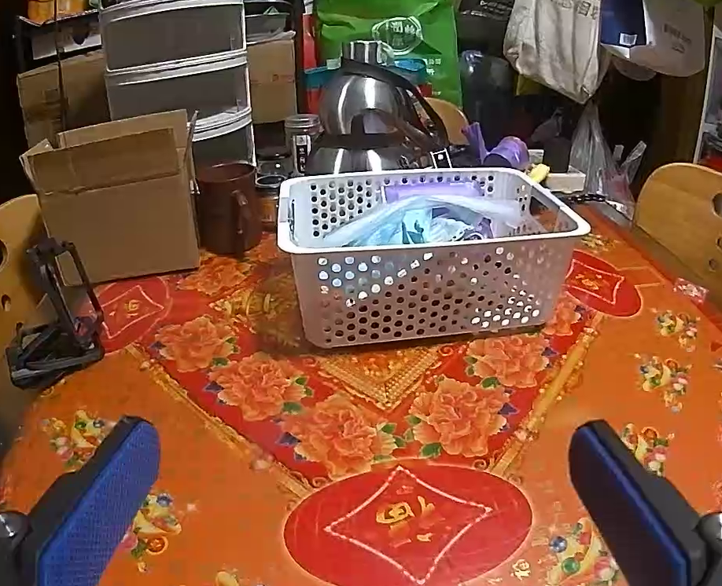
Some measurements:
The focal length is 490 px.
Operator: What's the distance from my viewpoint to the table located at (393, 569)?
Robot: Depth: 11.4 inches.
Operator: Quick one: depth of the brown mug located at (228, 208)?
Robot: Depth: 25.0 inches.
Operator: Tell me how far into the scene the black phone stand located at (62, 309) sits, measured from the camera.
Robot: That's 16.6 inches.
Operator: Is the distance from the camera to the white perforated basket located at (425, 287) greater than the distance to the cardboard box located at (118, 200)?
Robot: Nope.
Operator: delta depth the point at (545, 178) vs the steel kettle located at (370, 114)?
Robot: My estimate is 10.6 inches.
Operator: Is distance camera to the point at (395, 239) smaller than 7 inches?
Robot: Nope.
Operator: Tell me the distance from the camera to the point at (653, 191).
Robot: Depth: 33.3 inches.
